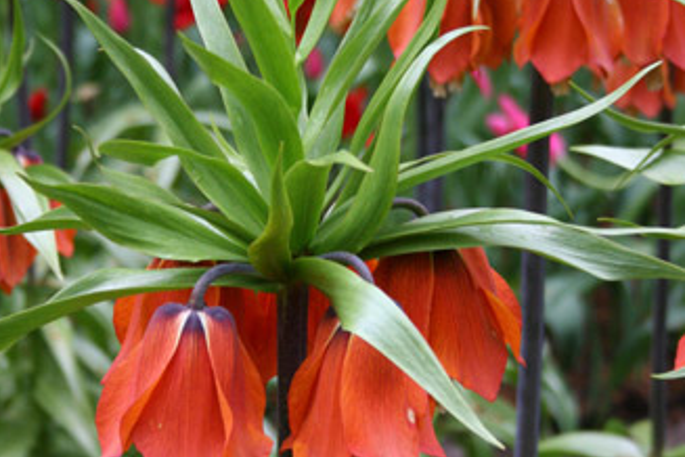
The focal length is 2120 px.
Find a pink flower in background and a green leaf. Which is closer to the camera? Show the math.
Pink flower in background: at (516, 124), depth: about 147.7 cm
Green leaf: at (510, 141), depth: about 62.4 cm
Comparison: 62.4 < 147.7
Closer: green leaf
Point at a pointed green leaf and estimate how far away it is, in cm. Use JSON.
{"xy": [143, 223], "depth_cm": 62.3}
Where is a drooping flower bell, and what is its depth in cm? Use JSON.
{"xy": [185, 399], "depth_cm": 61.3}
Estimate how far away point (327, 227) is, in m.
0.643
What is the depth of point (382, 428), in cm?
59.9
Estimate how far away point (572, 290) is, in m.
1.694
